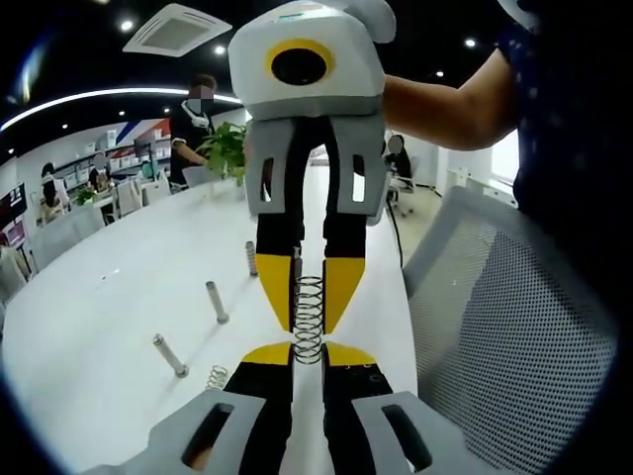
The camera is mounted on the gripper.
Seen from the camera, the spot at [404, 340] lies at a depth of 20.4 cm.
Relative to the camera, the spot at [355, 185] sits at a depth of 10.8 cm.
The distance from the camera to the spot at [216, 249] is 41.1 cm.
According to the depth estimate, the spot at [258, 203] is 11.5 cm from the camera.
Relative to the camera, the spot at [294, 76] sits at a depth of 6.9 cm.
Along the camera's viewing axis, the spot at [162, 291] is 27.8 cm out.
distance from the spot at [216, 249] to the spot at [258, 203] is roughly 34.4 cm
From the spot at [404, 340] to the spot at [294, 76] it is 25.3 cm.
